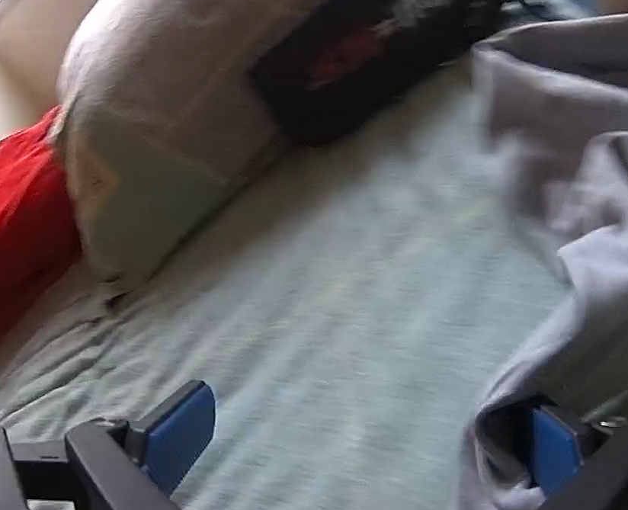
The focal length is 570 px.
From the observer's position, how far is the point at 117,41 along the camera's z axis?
1.799ft

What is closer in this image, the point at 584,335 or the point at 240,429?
the point at 584,335

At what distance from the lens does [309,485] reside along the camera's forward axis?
22.4 centimetres

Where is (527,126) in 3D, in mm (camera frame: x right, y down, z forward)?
(101, -61, 253)

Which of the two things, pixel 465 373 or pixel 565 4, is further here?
pixel 565 4

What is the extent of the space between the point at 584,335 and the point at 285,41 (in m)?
0.36

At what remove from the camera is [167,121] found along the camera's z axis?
1.555 feet

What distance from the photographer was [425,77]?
407 millimetres

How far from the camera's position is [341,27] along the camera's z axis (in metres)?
0.42

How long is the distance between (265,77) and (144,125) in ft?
0.42

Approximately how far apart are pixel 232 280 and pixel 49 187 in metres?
0.38

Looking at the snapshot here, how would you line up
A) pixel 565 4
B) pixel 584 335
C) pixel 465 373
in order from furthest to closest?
pixel 565 4
pixel 465 373
pixel 584 335

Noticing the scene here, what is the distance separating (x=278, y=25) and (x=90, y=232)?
256mm

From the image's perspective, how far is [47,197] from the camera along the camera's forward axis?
63.6 cm

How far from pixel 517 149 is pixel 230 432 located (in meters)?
0.20

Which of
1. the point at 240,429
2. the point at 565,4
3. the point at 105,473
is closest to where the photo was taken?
the point at 105,473

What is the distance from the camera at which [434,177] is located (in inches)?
12.63

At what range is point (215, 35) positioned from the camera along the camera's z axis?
0.46 metres

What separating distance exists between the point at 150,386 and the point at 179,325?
0.05 meters

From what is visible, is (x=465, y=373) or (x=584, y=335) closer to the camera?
(x=584, y=335)

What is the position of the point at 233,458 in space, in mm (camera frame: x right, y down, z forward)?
(-40, 99, 265)

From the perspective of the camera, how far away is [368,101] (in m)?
0.42

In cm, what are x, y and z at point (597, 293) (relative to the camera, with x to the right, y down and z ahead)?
(7.1, 1.0, 13.0)
